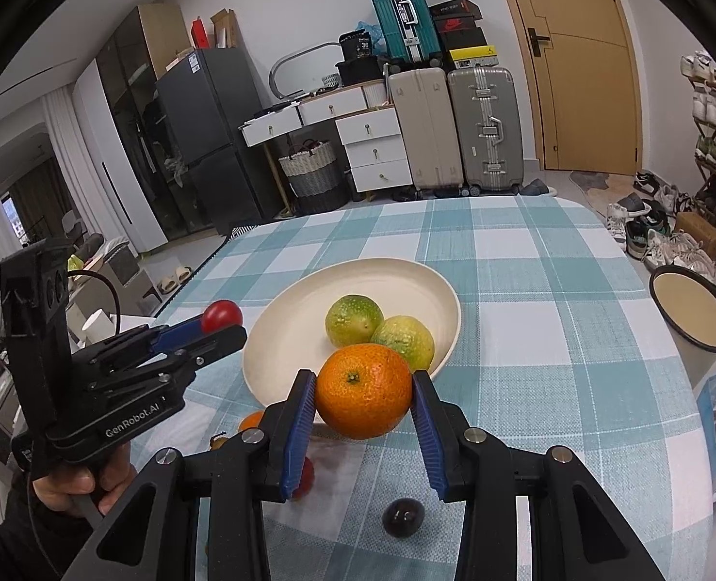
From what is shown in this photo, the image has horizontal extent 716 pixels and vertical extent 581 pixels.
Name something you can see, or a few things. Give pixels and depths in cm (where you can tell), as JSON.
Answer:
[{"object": "red tomato", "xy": [222, 315]}, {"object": "dark round fruit", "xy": [403, 517], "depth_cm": 12.8}, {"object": "round stool", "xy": [693, 311]}, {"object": "cream plate", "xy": [300, 311], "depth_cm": 33.1}, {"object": "partly hidden red fruit", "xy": [306, 481]}]

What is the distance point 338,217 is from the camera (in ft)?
1.817

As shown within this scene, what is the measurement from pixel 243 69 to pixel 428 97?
5.149 feet

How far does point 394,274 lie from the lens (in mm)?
329

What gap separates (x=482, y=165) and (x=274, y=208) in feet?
4.968

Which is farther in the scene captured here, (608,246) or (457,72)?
(457,72)

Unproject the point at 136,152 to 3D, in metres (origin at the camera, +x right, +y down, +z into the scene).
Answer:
(-2.329, -1.489, 2.233)

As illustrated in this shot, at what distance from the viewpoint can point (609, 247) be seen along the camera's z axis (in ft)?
0.933

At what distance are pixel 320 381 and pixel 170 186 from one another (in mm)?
3236

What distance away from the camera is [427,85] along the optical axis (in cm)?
134.0

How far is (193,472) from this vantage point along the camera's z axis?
62 mm

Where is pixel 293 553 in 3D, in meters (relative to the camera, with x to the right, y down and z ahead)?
(-0.044, 0.171, 0.134)

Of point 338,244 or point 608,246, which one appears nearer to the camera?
point 608,246

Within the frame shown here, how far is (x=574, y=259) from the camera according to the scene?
0.941 ft

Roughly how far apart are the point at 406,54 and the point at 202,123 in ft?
4.870

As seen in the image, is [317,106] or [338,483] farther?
[317,106]

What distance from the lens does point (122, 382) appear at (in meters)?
0.106

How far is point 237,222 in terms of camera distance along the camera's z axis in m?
2.221
